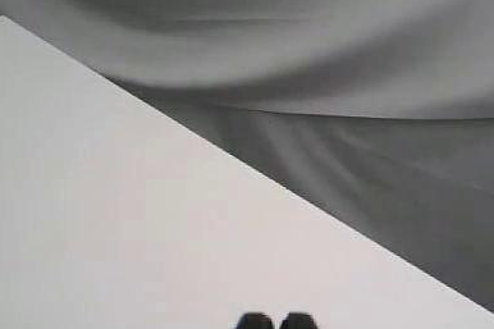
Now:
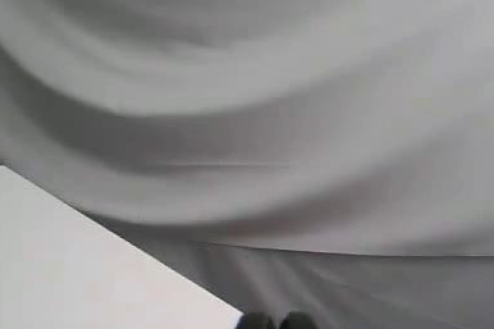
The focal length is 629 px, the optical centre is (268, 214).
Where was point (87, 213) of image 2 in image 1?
[98, 75]
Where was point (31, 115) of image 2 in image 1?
out of view
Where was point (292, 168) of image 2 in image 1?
[319, 21]
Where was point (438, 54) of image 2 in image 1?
out of view
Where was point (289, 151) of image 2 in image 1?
[317, 1]
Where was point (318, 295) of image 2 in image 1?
[343, 162]
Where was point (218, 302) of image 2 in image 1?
[239, 165]
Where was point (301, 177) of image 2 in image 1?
[329, 31]
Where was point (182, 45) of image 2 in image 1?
out of view
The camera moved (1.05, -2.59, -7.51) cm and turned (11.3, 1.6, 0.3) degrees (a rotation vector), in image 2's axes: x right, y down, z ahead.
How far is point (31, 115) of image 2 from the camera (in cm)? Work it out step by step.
Same point in image 1: out of view, so can't triangulate
Depth by eye ≈ 175.5 cm
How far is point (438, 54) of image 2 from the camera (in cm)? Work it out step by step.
Same point in image 1: out of view, so can't triangulate
Depth by eye ≈ 107.4 cm
